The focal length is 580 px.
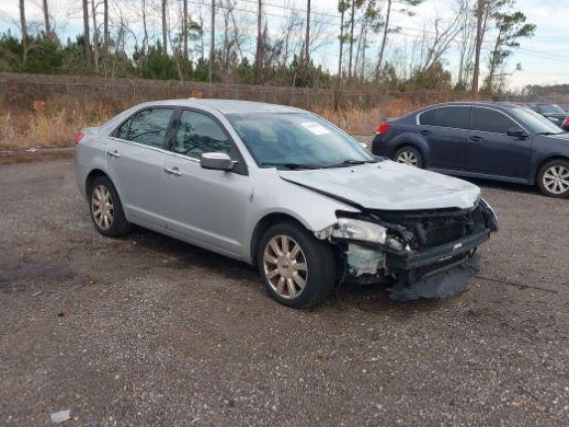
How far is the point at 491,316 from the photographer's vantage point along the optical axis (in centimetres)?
448

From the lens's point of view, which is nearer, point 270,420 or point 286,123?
point 270,420

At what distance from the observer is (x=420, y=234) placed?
4309mm

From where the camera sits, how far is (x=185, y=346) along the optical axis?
396cm

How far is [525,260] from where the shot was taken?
598 centimetres

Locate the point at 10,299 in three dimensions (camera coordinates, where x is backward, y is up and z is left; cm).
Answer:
(-478, -70, 222)

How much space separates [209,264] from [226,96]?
81.7ft

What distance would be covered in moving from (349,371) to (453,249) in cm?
147

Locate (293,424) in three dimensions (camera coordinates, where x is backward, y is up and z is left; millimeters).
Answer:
(-3107, -1129, -47)

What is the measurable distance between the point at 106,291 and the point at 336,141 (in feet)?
8.43

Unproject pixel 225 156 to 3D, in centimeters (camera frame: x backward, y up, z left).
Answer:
(-488, 48, 49)

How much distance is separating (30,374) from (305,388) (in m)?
1.68

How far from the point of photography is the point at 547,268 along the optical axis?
571 cm

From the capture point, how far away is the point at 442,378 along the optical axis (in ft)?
11.7

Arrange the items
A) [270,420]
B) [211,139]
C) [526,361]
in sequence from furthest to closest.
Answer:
[211,139] > [526,361] > [270,420]

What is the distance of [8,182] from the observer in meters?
10.2

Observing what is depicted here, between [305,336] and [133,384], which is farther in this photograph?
[305,336]

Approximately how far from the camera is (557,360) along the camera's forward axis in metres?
3.77

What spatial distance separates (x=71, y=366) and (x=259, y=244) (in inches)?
67.1

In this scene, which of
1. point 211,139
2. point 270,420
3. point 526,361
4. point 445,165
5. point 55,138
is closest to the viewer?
point 270,420

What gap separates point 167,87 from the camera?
1081 inches

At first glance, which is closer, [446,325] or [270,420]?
[270,420]

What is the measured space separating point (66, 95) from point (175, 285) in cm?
2142
